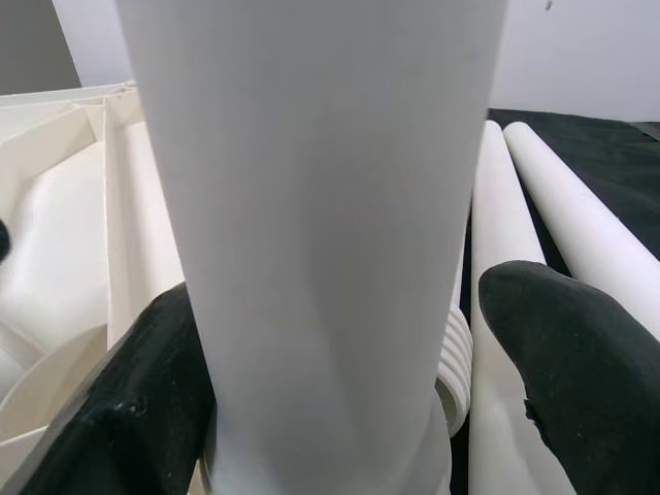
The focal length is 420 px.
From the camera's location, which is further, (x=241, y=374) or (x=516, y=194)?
(x=516, y=194)

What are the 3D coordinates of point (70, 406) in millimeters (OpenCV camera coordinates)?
(-35, 23, 57)

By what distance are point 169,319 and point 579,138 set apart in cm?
44.1

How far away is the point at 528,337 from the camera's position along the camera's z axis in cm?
8.1

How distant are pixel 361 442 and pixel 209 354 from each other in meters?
0.026

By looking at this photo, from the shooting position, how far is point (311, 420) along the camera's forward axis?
0.196 feet

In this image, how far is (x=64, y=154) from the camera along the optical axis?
1.149ft

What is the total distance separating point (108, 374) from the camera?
0.060 meters

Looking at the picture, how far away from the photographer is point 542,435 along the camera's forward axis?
0.249 feet

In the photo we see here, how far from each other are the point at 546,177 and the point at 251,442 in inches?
11.06

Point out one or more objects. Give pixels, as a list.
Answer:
- leg (330, 227)

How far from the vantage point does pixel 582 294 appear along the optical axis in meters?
0.071

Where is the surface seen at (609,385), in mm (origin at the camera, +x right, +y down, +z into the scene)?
(41, 21, 61)

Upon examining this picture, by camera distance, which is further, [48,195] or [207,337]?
[48,195]

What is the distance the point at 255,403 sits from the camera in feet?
0.200

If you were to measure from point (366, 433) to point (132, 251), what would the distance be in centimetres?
18.1

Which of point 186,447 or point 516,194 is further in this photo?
point 516,194

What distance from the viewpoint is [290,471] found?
0.066 meters
